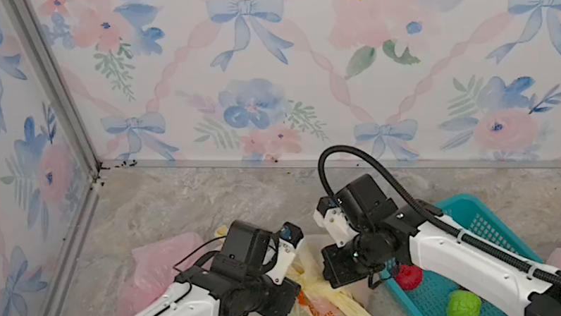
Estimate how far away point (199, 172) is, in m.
1.23
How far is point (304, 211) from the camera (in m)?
1.16
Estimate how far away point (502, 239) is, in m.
0.99
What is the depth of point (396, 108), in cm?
116.5
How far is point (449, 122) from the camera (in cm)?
118.6
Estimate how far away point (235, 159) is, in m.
1.27
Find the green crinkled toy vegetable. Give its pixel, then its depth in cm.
(464, 308), 93.2 cm
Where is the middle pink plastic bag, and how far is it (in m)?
(151, 265), 0.856 m
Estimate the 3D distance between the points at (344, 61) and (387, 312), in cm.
50.8
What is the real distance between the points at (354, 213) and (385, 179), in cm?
8.5
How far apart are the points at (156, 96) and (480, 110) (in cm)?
70.9
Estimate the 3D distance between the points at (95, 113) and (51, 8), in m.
0.24
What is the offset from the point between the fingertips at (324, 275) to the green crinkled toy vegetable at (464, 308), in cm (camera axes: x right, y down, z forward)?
24.8, 5.8, -0.1
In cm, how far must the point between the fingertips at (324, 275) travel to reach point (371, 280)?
13.0
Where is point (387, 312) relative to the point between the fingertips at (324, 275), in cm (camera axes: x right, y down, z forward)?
12.0, 7.6, 6.5
